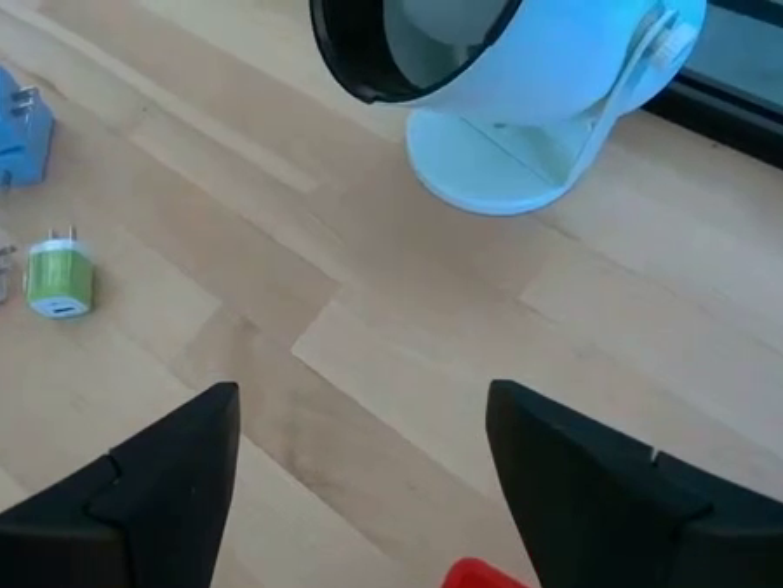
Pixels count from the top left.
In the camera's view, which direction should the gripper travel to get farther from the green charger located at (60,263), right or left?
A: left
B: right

B: right

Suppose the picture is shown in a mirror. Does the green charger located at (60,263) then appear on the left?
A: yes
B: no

B: no

